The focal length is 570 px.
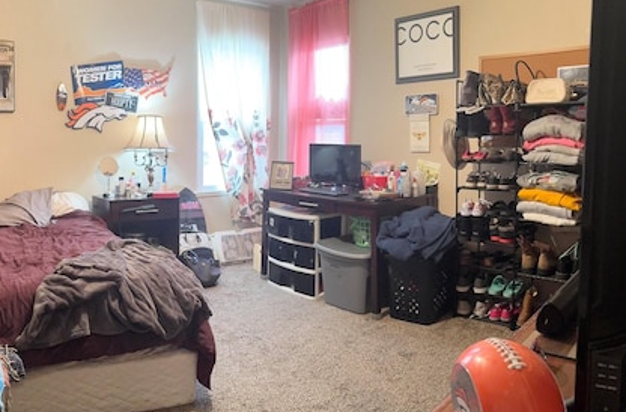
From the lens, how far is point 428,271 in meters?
3.61

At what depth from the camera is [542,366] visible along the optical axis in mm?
760

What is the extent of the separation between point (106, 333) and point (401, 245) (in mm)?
1983

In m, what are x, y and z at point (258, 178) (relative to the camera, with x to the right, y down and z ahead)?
(-0.53, -0.27, 5.37)

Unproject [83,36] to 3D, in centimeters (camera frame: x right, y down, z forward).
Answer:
(-188, -139, 442)

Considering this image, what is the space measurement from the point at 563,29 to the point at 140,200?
10.3ft

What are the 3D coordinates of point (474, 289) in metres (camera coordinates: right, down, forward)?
(1.02, 0.53, 3.76)

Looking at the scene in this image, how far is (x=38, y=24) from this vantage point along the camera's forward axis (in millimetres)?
4215

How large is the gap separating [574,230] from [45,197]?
3.62m

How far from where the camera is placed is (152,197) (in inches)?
173

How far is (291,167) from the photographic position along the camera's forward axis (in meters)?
4.69

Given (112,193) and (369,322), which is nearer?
(369,322)

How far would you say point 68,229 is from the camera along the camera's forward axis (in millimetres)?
3543

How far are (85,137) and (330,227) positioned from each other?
2.15m

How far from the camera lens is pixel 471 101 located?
3.66 metres

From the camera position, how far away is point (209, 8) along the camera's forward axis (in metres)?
4.95

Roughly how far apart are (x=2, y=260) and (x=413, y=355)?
2181 millimetres

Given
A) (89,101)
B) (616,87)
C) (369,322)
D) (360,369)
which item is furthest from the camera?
(89,101)

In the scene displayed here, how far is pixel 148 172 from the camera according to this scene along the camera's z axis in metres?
4.80

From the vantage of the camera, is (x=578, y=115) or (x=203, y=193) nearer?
(x=578, y=115)

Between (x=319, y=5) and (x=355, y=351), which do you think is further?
(x=319, y=5)

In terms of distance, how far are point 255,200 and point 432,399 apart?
3.03 m

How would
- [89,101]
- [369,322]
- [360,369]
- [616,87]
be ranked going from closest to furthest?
[616,87] < [360,369] < [369,322] < [89,101]
